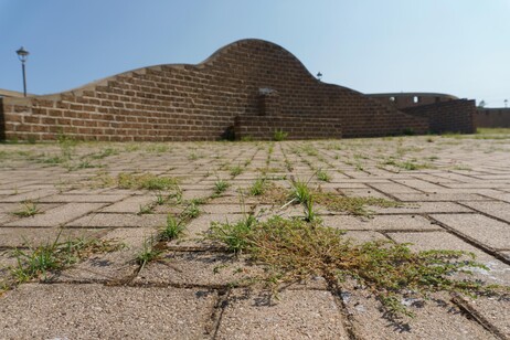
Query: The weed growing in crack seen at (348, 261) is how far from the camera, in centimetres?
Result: It's about 42.7 centimetres away.
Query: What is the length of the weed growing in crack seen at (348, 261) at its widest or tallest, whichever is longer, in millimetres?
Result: 300 millimetres, roughly.
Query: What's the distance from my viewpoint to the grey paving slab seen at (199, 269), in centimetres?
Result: Maybe 42.3 centimetres.
